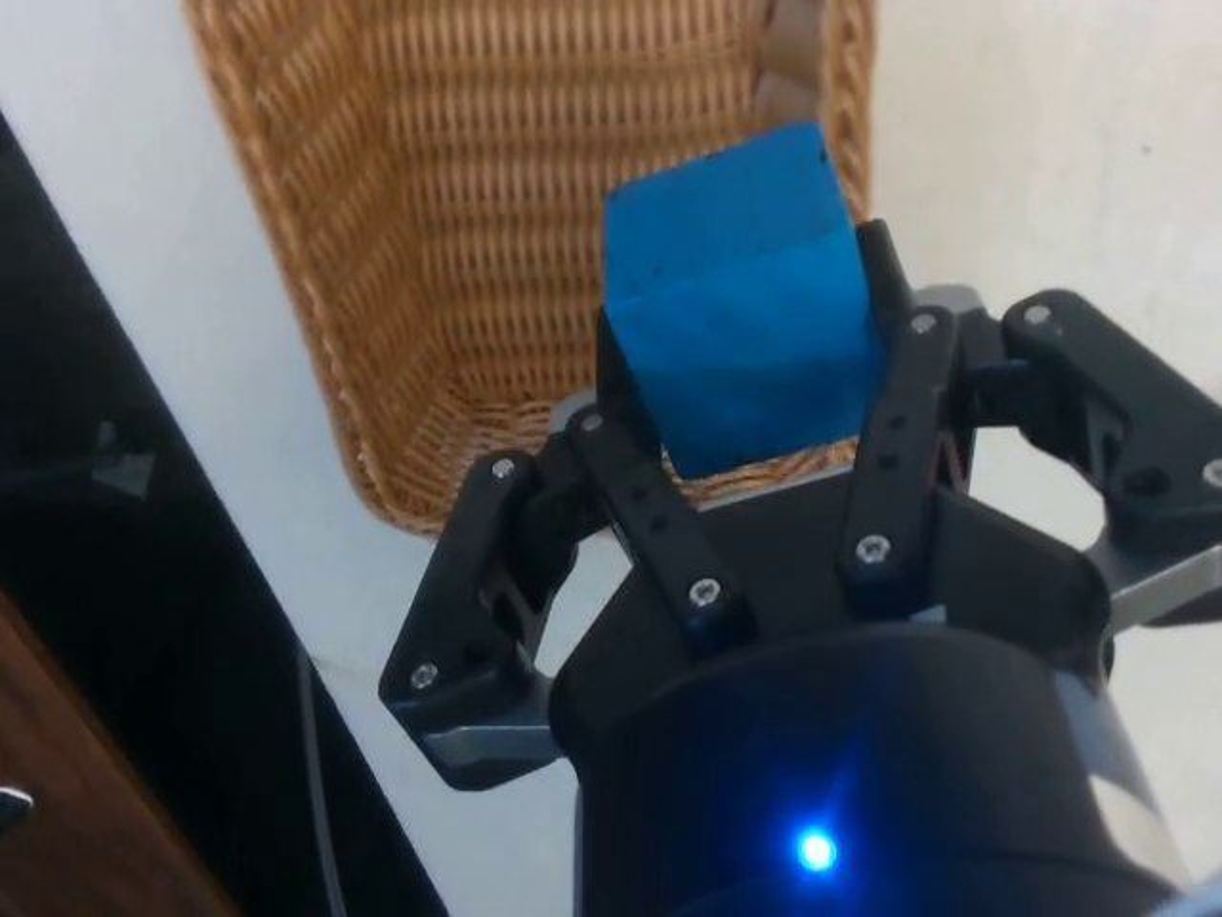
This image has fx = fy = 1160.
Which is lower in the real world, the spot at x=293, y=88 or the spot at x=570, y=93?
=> It's the spot at x=570, y=93.
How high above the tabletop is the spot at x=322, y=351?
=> Its height is 6.7 cm.
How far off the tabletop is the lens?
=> The camera is at 37.7 cm.
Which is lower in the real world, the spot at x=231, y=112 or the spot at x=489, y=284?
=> The spot at x=489, y=284 is lower.
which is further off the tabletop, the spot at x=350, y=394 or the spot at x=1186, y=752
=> The spot at x=350, y=394 is higher.
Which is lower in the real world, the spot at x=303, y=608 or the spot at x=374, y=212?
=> The spot at x=303, y=608 is lower.
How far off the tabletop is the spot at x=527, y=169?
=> It's 1.7 cm up.
